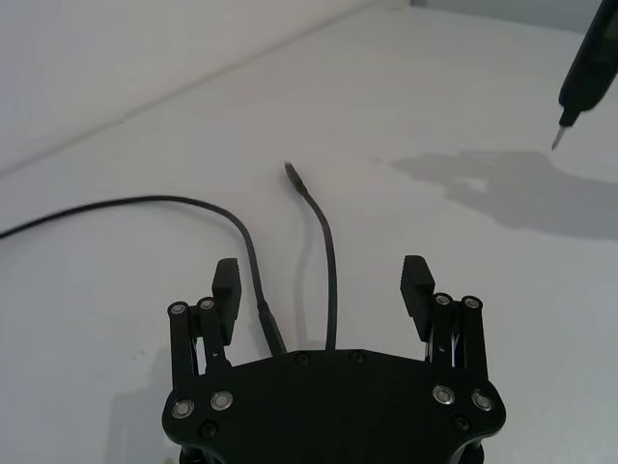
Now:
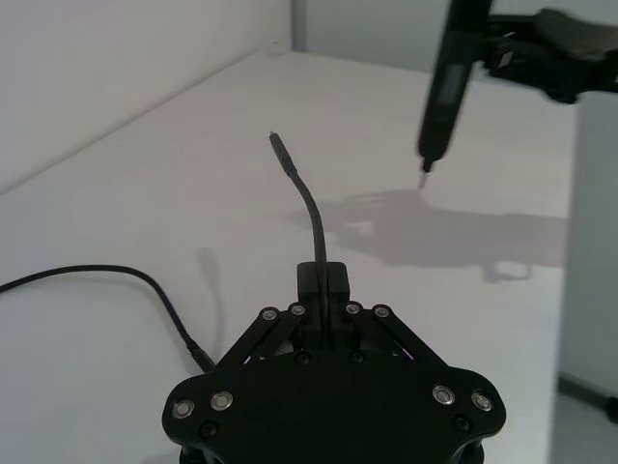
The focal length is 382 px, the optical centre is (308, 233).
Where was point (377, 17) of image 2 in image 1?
out of view
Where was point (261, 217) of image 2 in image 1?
[364, 163]
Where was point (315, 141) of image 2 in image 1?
[428, 94]
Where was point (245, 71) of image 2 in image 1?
[358, 23]
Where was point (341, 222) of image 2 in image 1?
[451, 177]
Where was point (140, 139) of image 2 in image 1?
[249, 82]
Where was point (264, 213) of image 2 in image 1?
[367, 159]
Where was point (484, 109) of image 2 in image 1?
out of view
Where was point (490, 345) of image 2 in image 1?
out of view
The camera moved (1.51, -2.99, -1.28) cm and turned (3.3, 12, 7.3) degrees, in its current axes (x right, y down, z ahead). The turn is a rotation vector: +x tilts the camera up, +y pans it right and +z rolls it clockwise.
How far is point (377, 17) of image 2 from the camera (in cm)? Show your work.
Same point in image 1: out of view, so can't triangulate
Depth ≈ 68.1 cm
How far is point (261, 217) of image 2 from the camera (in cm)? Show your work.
Same point in image 1: (364, 163)
Lens distortion: small
Without the rotation = (364, 163) rotated by (-3.3, -12, -7.3) degrees = (276, 185)
Disparity in y = 185 - 217 = -32 px
Pixels from centre = 185 - 233 = -48 px
Depth = (focal length · move down - pixels from centre · move ahead) / disparity = (382 · (-2.99) - (-48) · (-1.28)) / (-32) = (-1142.18 - 61.44) / (-32) = -1203.62 / (-32) = 37.6 cm
